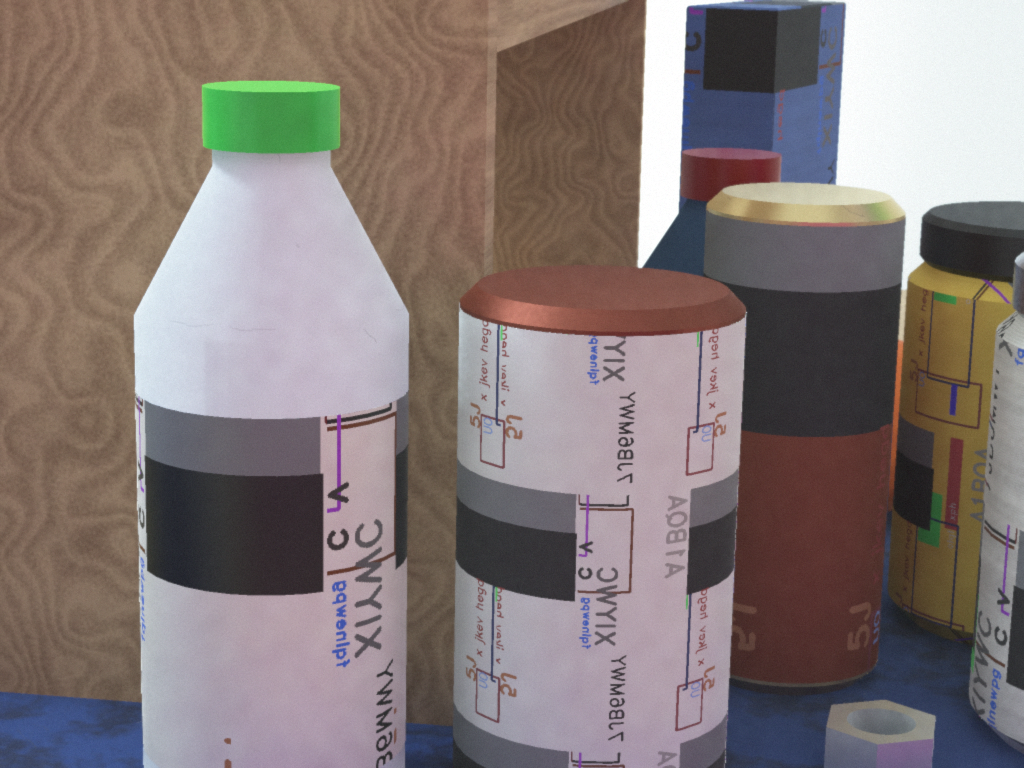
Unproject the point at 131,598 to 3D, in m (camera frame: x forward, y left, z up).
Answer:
(0.529, 0.100, -0.056)

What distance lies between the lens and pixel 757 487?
0.536 m

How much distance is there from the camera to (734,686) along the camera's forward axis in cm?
55.5

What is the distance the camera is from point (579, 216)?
95.8 centimetres

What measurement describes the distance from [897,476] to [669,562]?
0.176 meters

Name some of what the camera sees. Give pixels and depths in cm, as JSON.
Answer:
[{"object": "can", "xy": [596, 518], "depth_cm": 44.4}]

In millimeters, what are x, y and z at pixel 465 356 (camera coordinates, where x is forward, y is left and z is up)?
(459, 11, 6)

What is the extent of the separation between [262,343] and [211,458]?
0.028m

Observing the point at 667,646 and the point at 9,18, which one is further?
the point at 9,18

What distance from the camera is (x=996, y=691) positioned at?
51.3 centimetres

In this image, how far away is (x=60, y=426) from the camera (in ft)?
1.712

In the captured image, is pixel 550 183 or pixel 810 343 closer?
pixel 810 343

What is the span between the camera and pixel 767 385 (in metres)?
0.529

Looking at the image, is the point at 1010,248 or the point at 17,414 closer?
the point at 17,414

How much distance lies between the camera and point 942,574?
1.926 feet

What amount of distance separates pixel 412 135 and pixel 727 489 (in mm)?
116

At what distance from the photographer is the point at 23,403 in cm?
52.2
